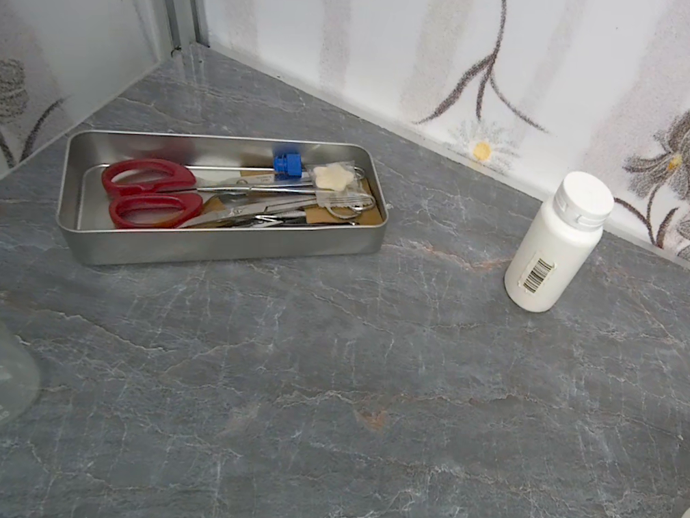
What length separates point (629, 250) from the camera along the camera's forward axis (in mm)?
422

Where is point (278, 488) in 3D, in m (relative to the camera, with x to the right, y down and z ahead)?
(-0.034, 0.120, 0.262)

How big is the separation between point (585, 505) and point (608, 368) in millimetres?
112

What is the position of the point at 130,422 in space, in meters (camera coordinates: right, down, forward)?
(-0.111, 0.085, 0.281)

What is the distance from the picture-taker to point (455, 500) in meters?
0.26

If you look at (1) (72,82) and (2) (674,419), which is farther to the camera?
(1) (72,82)

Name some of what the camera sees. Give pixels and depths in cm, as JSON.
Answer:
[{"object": "tray", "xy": [222, 249], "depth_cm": 34.8}, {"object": "desk", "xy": [441, 402], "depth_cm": 30.0}]

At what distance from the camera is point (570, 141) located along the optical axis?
0.44 meters

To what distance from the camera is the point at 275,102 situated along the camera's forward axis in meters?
0.48

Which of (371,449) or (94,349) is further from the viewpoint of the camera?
(94,349)

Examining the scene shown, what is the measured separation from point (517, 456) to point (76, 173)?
0.34 metres

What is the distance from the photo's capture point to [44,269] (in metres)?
0.34

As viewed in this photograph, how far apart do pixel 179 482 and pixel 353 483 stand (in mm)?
90

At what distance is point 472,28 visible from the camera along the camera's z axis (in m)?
0.43

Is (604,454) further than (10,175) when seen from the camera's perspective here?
No

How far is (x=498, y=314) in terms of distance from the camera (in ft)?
1.15

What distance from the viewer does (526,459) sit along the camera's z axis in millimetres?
279

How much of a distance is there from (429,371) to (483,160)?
268mm
